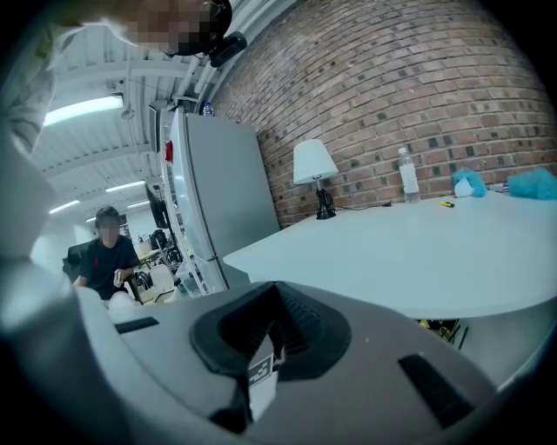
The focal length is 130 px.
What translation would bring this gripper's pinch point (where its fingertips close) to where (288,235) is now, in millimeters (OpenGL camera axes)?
(51, -7, -374)

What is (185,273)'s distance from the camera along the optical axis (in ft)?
3.480

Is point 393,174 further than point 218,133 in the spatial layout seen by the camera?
No

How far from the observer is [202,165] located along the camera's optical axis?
605 millimetres

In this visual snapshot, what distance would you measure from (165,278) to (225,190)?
38.36 inches

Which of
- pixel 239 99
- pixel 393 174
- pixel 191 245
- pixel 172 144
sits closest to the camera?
pixel 393 174

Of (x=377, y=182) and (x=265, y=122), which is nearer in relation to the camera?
(x=377, y=182)

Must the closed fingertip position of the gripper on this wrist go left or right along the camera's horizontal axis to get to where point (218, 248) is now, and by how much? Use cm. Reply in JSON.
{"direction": "left", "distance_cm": 28.8}

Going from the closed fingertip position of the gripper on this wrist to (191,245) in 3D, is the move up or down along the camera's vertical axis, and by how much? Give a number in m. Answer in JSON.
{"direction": "down", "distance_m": 0.134}

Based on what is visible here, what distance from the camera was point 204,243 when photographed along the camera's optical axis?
592 millimetres

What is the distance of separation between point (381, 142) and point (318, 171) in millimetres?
340

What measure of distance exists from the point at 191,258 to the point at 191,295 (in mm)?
419

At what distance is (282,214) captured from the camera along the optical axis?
99.0cm

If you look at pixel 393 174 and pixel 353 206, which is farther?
pixel 353 206

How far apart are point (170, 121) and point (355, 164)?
1.889m

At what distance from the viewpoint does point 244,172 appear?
0.789m

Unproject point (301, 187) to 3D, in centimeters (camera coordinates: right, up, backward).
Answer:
(15.9, 20.0, -81.3)

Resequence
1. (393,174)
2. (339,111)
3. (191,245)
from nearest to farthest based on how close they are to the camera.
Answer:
(393,174), (339,111), (191,245)

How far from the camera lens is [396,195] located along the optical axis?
464 mm

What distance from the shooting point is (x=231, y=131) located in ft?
2.396

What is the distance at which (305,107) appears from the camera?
24.84 inches

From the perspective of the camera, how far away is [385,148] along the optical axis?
0.444m

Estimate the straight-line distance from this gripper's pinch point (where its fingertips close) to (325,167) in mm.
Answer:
522

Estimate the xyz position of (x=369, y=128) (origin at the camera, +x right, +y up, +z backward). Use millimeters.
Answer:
(429, 419, -461)

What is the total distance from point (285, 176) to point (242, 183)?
0.302m

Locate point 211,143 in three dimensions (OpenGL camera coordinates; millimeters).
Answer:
(-364, 424, -642)

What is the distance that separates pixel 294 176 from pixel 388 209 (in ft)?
1.402
